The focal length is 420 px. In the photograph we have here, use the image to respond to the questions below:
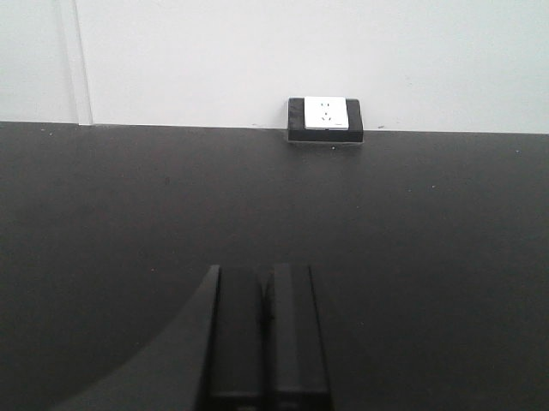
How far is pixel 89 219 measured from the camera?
0.513 m

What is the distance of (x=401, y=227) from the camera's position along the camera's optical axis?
518 mm

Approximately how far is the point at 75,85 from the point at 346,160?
55.6 centimetres

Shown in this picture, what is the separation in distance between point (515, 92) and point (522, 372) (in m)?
0.704

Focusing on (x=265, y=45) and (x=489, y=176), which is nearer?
(x=489, y=176)

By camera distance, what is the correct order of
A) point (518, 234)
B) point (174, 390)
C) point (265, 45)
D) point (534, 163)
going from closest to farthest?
point (174, 390), point (518, 234), point (534, 163), point (265, 45)

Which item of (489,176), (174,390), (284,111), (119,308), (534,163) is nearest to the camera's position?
(174,390)

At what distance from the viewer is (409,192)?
0.611m

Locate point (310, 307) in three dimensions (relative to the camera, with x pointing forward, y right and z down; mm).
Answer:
(96, 10, 27)

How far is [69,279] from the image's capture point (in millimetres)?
405

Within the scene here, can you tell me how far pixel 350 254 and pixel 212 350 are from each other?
389 mm

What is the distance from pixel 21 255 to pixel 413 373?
1.265ft

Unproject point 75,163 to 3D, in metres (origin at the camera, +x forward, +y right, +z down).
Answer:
(0.680, -0.302, -0.037)

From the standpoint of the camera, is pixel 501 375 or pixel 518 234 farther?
pixel 518 234

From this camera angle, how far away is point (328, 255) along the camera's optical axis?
45.4 centimetres

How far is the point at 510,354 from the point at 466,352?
3.4cm

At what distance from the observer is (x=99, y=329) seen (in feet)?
1.133

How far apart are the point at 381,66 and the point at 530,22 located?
0.279 metres

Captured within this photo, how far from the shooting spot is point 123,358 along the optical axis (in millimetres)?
320

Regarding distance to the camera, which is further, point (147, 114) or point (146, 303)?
point (147, 114)

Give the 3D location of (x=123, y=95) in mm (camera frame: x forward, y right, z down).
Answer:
(869, -289, -187)

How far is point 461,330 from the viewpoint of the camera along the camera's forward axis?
0.357 m

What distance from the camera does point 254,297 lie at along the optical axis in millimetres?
102
